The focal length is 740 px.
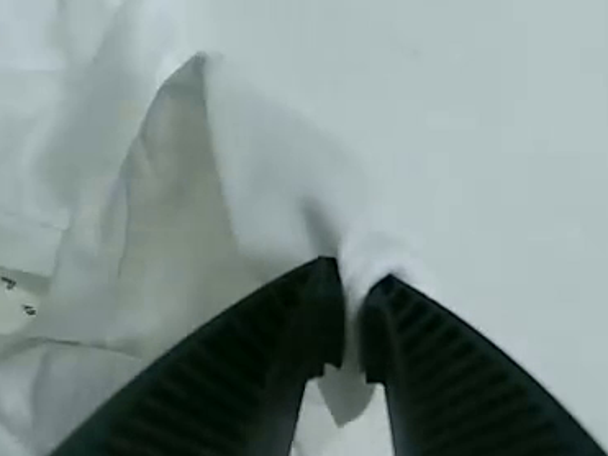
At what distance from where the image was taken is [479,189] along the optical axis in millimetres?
274

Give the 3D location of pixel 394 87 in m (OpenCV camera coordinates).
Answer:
(0.034, -0.054, 0.280)

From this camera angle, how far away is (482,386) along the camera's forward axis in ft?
0.330

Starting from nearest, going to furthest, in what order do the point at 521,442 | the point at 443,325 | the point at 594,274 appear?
the point at 521,442
the point at 443,325
the point at 594,274

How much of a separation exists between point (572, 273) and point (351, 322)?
162 mm

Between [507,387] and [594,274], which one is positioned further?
[594,274]

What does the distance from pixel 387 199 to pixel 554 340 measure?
0.080m

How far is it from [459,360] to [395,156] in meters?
0.176

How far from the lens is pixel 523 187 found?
0.274 metres

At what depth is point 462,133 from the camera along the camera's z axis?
0.277 m

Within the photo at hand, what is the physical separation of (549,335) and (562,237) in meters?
0.037

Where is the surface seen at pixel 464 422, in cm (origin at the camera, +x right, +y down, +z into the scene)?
(2.0, 2.5, 9.4)

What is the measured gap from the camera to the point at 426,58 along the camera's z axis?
0.281m

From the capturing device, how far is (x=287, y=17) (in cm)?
28.4

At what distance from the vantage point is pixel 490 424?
93 millimetres

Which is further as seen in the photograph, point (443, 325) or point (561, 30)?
point (561, 30)

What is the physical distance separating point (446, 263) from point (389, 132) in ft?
0.178

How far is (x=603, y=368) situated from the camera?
26.5 centimetres

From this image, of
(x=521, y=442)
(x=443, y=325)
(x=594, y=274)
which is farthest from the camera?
(x=594, y=274)

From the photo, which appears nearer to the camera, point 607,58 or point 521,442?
point 521,442

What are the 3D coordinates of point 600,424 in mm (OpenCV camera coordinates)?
(107, 71, 262)

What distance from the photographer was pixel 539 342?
267 millimetres
